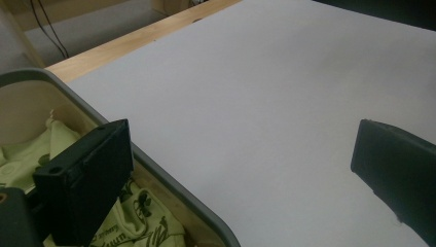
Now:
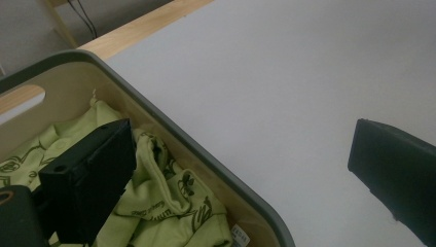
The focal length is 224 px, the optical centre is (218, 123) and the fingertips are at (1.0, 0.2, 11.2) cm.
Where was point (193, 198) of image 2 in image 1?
[150, 219]
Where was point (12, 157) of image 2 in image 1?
out of view
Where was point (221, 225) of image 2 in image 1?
[177, 246]
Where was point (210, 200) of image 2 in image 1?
[167, 220]
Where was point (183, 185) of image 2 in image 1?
[139, 206]
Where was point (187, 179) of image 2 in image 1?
[144, 199]
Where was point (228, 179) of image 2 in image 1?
[184, 197]
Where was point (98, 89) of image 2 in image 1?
[55, 109]
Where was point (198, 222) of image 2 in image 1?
[153, 245]
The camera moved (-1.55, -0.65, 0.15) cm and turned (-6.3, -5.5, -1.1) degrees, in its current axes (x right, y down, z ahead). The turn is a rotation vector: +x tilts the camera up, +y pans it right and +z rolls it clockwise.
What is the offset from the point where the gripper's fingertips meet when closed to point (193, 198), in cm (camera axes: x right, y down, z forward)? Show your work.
In image 1: (150, 219)
Lens distortion: small
Corrected for the turn = (150, 219) rotated by (6.3, 5.5, 1.1) degrees = (174, 188)
Disparity in x = 174 - 193 = -19 px
Pixels from centre = 174 - 218 = -44 px
Depth = (focal length * move right - pixels from centre * move ahead) / disparity = (224 * (-1.55) - (-44) * 0.15) / (-19) = (-347.2 - (-6.6)) / (-19) = -340.6 / (-19) = 17.9 cm
Right of the camera = (x - centre x) * depth / focal length = (193 - 218) * 17.9 / 224 = -2.0 cm
Down from the camera = (y - centre y) * depth / focal length = (198 - 123) * 17.9 / 224 = 6.0 cm
Offset = (right, down, depth) - fingertips = (-2.0, 6.0, 17.9) - (1.0, 0.2, 11.2) = (-3.0, 5.8, 6.7) cm
Would closing now pinch that exact spot? no
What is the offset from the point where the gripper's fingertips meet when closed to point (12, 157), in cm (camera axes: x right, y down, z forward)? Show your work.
In image 1: out of view, so can't triangulate
Depth ~ 22.3 cm
Right of the camera ~ -20.7 cm
Down from the camera ~ 3.4 cm
Offset = (right, down, depth) - fingertips = (-20.7, 3.4, 22.3) - (1.0, 0.2, 11.2) = (-21.7, 3.2, 11.1) cm
Would closing now pinch that exact spot? no
